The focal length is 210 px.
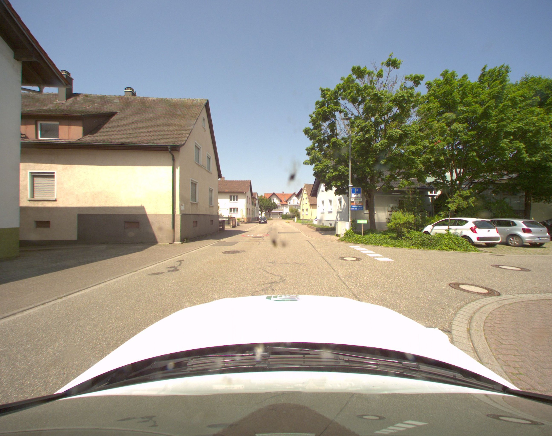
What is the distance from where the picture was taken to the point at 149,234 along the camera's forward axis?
37.8ft

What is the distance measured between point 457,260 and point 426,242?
2786mm

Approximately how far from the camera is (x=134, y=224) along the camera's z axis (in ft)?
38.0

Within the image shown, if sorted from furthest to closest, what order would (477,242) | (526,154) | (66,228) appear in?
(526,154), (66,228), (477,242)

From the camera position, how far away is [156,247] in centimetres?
1018

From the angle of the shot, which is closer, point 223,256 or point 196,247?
point 223,256

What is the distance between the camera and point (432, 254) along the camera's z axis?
8.22m

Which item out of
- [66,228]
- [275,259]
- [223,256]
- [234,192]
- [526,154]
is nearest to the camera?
[275,259]

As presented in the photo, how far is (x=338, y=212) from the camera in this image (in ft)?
72.8

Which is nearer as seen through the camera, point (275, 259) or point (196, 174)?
point (275, 259)

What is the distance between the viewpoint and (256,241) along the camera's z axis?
13.2m

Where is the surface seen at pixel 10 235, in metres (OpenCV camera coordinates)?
(-9.42, 0.66, 7.21)

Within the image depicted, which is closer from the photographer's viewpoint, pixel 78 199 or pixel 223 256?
pixel 223 256

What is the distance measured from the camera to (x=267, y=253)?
857 cm

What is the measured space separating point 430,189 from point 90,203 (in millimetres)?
27374

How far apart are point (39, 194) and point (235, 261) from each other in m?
12.6

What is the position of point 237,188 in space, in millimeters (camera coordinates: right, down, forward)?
(-8553, -5632, 41757)

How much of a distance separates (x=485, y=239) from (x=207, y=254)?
13.4m

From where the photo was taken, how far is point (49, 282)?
4830 mm

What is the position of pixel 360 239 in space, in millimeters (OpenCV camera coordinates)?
(4649, 1290, 11969)

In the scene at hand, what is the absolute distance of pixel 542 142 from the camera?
11900 millimetres

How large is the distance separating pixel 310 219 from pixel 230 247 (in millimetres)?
39108

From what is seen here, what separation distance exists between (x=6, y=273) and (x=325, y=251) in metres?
9.73
